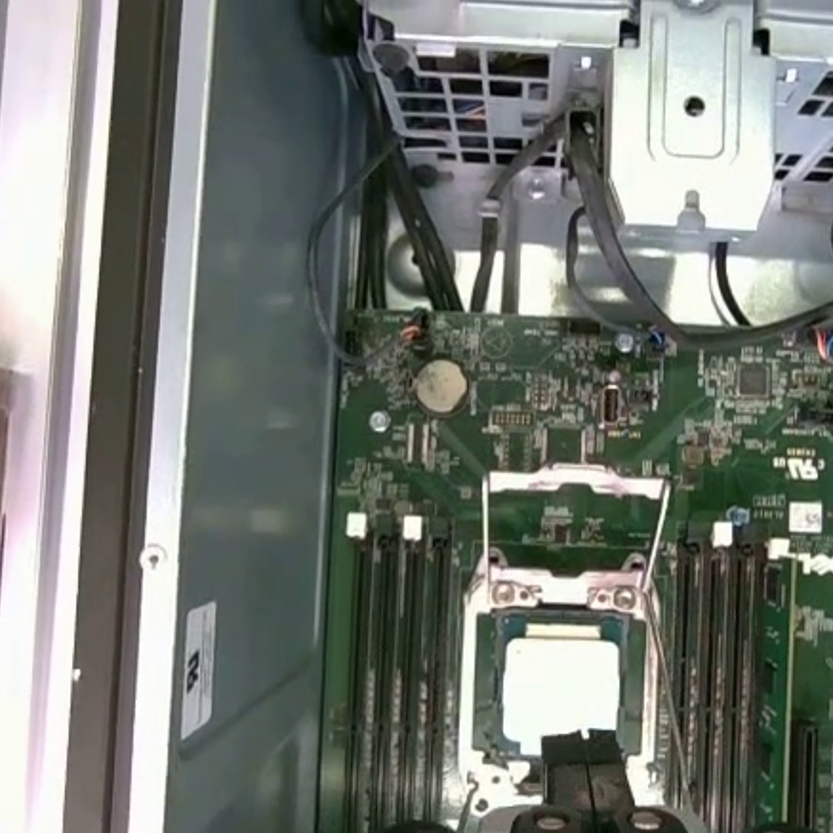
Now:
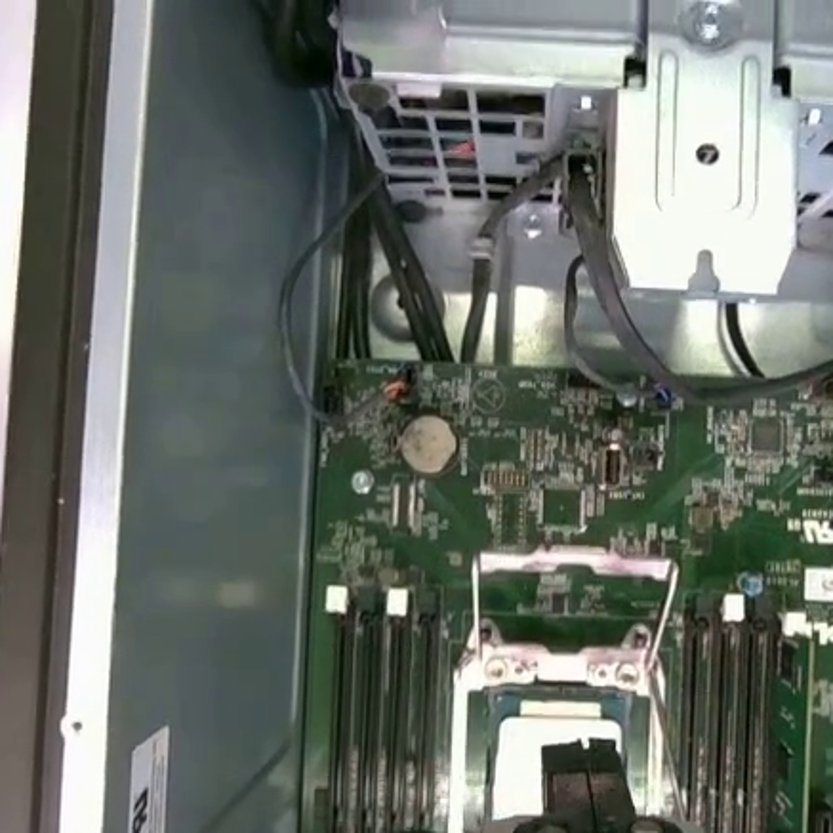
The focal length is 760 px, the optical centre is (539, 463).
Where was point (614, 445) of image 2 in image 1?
[612, 385]
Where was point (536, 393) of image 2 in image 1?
[540, 340]
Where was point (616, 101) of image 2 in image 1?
[613, 59]
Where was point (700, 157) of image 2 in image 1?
[687, 109]
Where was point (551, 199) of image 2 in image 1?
[554, 162]
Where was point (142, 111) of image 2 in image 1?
[209, 45]
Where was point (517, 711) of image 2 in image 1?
[522, 633]
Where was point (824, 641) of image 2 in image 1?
[807, 570]
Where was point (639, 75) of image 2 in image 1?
[633, 36]
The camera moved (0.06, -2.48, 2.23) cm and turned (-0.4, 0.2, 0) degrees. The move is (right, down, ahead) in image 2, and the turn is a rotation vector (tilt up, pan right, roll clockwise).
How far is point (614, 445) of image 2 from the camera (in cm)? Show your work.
Match in image 1: (612, 385)
Lens distortion: small
With the camera's turn undone = (612, 385) rotated by (0.4, -0.2, 0) degrees = (609, 380)
Shift in y = 380 − 445 = -65 px
Pixels from centre = 380 − 463 = -83 px
Depth = (focal length × move down − pixels from centre × move ahead) / shift = (760 × (-2.48) − (-83) × 2.23) / (-65) = (-1884.8 − (-185.09)) / (-65) = -1699.71 / (-65) = 26.1 cm
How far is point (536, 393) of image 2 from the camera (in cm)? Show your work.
Match in image 1: (540, 340)
Lens distortion: small
With the camera's turn undone = (540, 340) rotated by (0.4, -0.2, 0) degrees = (537, 335)
Shift in y = 335 − 393 = -58 px
Pixels from centre = 335 − 463 = -128 px
Depth = (focal length × move down − pixels from centre × move ahead) / shift = (760 × (-2.48) − (-128) × 2.23) / (-58) = (-1884.8 − (-285.44)) / (-58) = -1599.36 / (-58) = 27.6 cm
